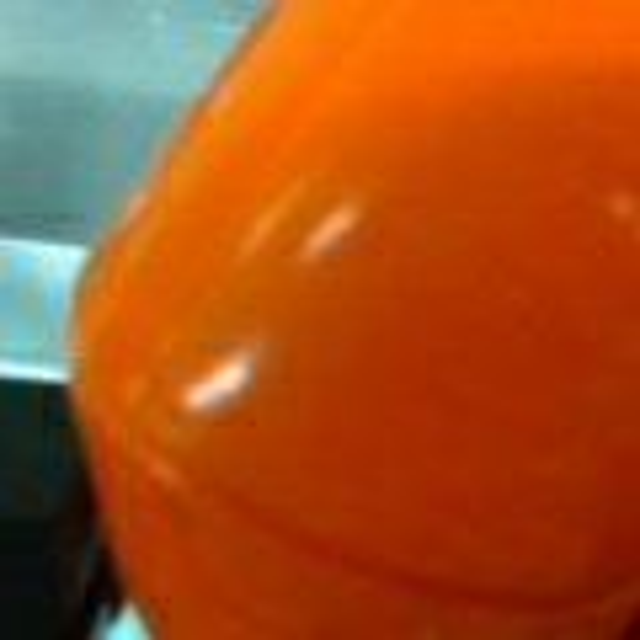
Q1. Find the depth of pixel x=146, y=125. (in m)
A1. 0.191

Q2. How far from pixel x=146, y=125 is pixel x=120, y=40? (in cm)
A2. 1.9

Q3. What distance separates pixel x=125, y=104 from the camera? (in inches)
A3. 7.5

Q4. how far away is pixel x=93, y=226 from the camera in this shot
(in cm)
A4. 20.5

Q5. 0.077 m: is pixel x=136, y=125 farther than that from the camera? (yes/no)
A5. yes

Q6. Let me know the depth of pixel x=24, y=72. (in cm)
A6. 19.0

